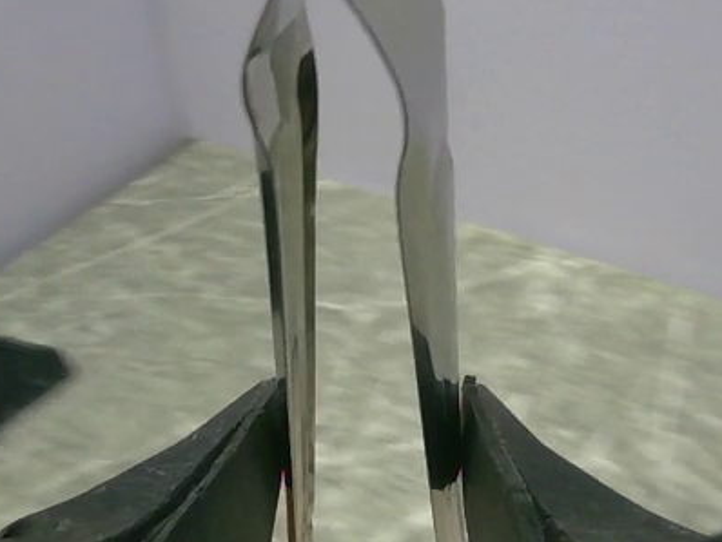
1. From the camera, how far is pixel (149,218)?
About 69.6 cm
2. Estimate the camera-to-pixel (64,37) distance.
About 67.9 cm
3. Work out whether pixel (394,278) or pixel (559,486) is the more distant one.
Pixel (394,278)
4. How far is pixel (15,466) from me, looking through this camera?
About 47.7 cm
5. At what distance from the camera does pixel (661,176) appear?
About 53.5 cm
